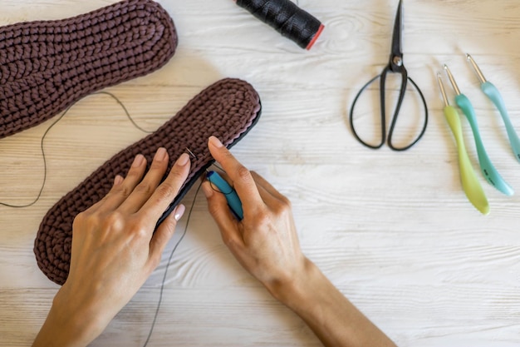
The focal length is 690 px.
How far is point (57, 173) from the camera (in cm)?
72.6
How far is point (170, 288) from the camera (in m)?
0.722
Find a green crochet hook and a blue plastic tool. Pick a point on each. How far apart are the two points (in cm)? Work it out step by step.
Green crochet hook: pixel (463, 158), depth ≈ 72.1 cm
Blue plastic tool: pixel (479, 145), depth ≈ 72.2 cm
Offset across the image ≈ 2.2 cm
Depth offset = 72.2 - 72.1 = 0.1 cm
Distance = sqrt(offset across the image^2 + depth offset^2) = sqrt(2.2^2 + 0.1^2) = 2.2 cm
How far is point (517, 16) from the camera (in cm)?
73.7
